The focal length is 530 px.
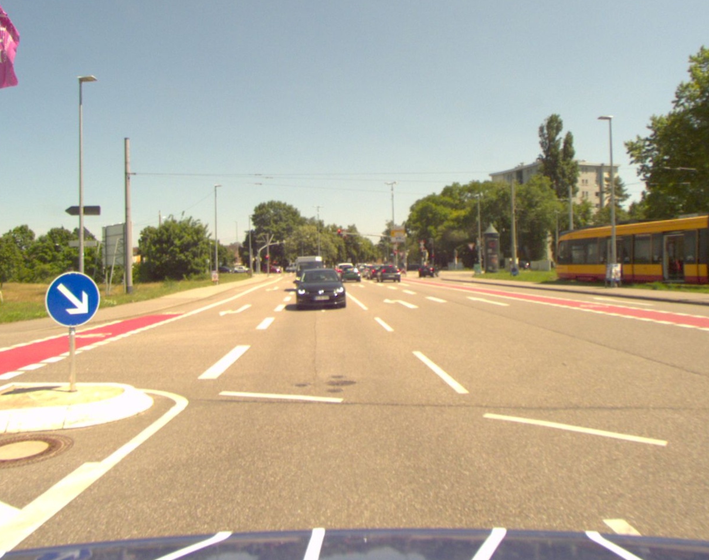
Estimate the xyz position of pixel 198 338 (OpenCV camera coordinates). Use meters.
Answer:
(-3.75, 1.37, 12.36)

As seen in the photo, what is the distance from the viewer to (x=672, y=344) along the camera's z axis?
10351 mm

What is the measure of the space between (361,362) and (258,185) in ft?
82.2

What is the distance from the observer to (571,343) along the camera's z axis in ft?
34.3

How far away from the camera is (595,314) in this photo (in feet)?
52.2

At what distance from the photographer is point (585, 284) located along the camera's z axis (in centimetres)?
3120

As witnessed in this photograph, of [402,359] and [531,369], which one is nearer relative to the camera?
[531,369]

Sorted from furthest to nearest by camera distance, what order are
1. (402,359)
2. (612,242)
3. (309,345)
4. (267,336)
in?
(612,242), (267,336), (309,345), (402,359)

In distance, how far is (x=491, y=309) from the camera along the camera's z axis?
58.2 feet

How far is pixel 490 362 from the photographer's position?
885 centimetres

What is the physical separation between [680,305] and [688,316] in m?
4.83

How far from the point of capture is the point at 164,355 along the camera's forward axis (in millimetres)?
9932

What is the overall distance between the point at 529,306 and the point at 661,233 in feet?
40.1

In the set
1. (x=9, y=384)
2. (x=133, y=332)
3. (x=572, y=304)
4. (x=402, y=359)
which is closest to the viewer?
(x=9, y=384)

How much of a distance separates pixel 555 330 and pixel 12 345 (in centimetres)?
1250

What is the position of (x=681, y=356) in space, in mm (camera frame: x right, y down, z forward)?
(5237, 1231, 9126)

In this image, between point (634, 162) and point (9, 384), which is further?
point (634, 162)

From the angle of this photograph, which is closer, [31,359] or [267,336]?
[31,359]

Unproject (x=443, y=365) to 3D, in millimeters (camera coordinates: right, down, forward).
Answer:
(1344, 1349, 8655)

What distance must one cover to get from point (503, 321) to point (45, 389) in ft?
35.0

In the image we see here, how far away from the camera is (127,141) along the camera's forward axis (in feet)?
98.1

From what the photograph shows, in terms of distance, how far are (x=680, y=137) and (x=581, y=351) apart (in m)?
41.8

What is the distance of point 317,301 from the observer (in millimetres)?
18356
